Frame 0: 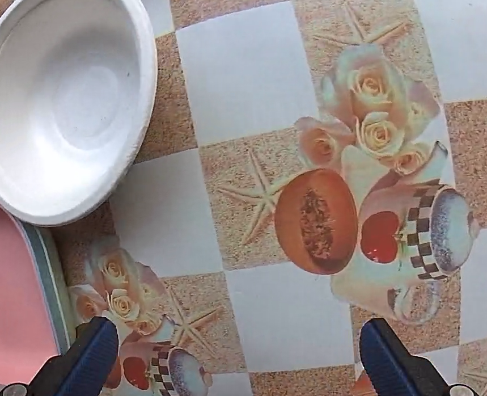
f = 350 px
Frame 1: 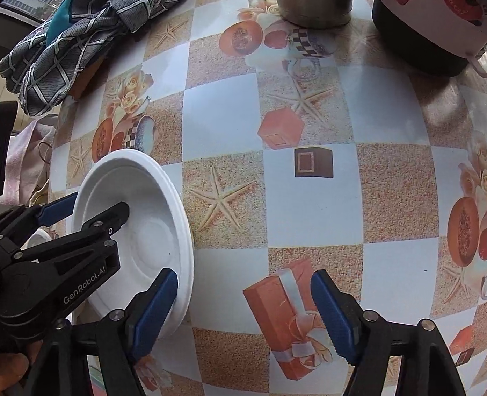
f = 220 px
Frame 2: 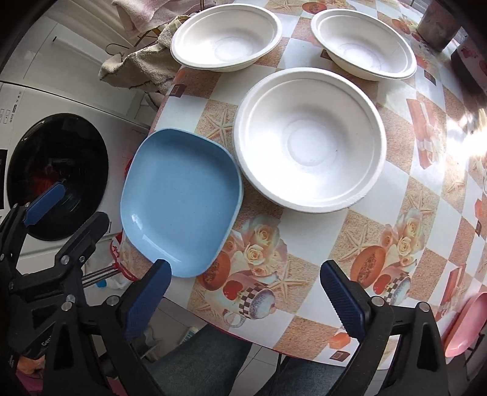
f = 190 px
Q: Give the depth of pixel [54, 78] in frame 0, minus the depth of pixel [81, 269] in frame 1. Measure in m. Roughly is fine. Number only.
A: 0.12
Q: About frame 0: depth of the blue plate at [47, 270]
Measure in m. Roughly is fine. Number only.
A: 0.19
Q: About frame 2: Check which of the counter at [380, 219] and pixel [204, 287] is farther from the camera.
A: pixel [204, 287]
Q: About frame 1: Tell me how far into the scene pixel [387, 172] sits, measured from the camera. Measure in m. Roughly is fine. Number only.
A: 0.12
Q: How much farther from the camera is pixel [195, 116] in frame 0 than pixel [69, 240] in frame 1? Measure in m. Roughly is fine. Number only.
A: 0.09
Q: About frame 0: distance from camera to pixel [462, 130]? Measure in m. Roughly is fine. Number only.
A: 0.15
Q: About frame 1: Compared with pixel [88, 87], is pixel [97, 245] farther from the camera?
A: nope
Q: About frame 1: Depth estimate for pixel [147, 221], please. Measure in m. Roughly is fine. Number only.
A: 0.16
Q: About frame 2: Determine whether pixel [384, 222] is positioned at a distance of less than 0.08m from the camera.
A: nope
